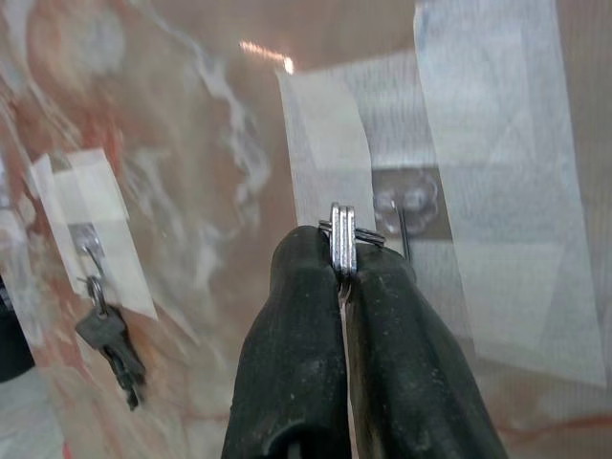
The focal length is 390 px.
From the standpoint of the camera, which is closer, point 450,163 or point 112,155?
point 450,163

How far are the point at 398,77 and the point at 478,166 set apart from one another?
0.121 ft

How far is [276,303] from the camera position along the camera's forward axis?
2.72 inches

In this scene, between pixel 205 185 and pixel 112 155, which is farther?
pixel 112 155

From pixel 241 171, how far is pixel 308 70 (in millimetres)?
52

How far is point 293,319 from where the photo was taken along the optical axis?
0.064 m

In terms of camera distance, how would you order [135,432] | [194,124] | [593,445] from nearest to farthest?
[593,445], [194,124], [135,432]

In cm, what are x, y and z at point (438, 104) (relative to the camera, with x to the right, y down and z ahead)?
(3.9, -3.6, 11.6)

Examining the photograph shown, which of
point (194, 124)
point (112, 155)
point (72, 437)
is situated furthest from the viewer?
point (72, 437)

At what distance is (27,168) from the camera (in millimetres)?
280

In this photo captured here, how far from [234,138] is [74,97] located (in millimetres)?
124

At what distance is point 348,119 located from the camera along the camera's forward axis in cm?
13.2

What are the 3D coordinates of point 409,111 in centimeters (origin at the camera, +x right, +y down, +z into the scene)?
(3.1, -3.5, 12.1)

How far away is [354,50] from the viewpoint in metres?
0.126

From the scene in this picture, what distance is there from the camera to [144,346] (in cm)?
25.1

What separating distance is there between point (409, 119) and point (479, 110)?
2.0cm

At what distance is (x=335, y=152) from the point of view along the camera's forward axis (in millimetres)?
139

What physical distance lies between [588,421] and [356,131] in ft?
0.380

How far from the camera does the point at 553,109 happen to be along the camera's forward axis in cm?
10.1

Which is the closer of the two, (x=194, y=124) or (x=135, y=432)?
(x=194, y=124)

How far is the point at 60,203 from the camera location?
256 mm

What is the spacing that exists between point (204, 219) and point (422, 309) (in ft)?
0.458

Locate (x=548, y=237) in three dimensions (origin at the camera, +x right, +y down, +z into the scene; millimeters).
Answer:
(68, 4, 109)
